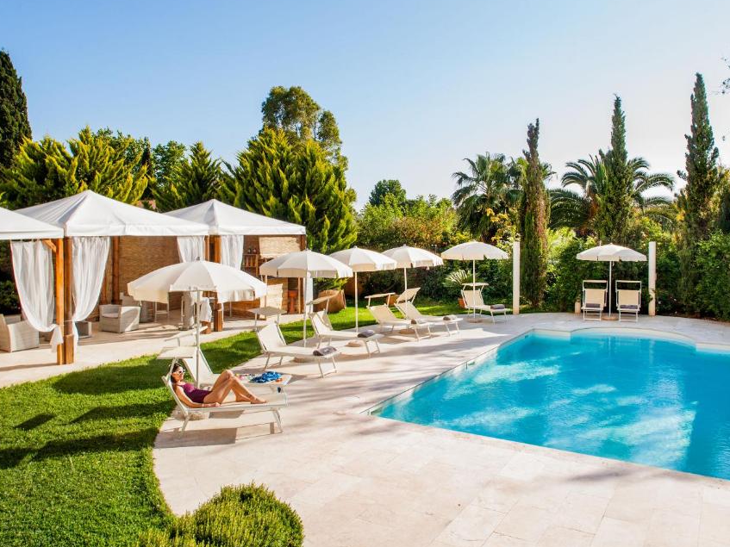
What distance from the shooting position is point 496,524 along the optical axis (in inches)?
183

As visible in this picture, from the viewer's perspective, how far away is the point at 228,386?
7.24m

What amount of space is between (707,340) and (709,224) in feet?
23.9

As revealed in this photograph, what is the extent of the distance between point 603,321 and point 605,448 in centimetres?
1051

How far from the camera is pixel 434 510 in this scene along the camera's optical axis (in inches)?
193

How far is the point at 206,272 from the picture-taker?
780cm

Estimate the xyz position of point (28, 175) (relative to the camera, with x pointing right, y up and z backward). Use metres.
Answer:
(-9.42, 2.75, -16.03)

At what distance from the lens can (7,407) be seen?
793 cm

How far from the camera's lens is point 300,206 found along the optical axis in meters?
19.4

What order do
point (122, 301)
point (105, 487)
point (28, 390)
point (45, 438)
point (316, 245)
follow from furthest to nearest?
point (316, 245) > point (122, 301) > point (28, 390) > point (45, 438) > point (105, 487)

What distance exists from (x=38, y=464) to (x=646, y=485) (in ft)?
20.2

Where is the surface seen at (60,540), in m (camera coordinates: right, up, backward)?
(-2.35, -2.06, -4.38)

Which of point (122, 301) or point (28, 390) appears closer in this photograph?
point (28, 390)

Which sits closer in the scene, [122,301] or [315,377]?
[315,377]

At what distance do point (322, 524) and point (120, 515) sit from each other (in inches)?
67.7

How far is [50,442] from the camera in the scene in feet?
21.6

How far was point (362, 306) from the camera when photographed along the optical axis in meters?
21.0

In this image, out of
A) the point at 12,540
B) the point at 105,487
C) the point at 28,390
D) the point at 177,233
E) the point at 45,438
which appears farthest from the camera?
the point at 177,233

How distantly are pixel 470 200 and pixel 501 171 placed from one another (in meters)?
2.45

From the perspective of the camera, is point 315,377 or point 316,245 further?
point 316,245

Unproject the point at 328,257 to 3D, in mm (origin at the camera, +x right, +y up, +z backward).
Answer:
(-773, 349, -12143)

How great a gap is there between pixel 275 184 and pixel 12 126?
17379mm

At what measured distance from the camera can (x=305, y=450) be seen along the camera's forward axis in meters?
6.41
